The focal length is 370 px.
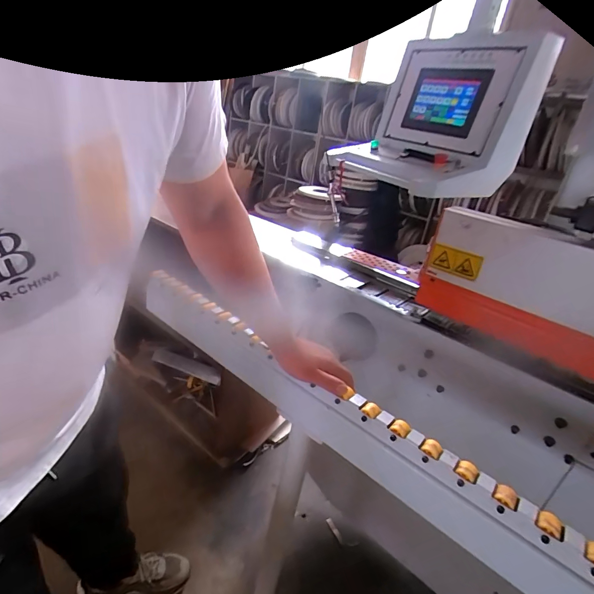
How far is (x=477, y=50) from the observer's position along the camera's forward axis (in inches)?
44.53

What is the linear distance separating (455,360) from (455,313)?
106 mm

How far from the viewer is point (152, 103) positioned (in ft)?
0.929

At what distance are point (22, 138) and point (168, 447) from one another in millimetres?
1407

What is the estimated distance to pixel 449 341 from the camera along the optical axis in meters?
0.818

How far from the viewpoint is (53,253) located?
24.9 cm

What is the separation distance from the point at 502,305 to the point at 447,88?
2.656 feet

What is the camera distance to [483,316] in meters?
0.782

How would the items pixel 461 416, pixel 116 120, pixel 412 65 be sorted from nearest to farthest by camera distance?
pixel 116 120 < pixel 461 416 < pixel 412 65

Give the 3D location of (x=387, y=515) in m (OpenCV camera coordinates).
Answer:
(0.266, 0.647, 1.087)

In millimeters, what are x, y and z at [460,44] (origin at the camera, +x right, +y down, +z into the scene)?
(511, -791, 1151)

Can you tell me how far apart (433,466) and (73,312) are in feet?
1.552

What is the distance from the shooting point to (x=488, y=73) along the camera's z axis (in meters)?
1.090

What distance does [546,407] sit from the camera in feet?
2.372

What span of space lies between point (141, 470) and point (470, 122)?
1581 mm

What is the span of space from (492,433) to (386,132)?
1.053m

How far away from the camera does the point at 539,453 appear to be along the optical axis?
2.393 feet

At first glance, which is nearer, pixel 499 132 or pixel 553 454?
pixel 553 454

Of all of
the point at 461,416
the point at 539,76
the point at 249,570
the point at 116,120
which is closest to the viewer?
the point at 116,120

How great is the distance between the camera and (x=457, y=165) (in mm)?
1082

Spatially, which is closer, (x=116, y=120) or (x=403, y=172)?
(x=116, y=120)

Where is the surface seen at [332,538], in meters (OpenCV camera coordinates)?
(0.120, 0.806, 1.229)

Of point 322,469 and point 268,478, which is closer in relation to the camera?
point 322,469
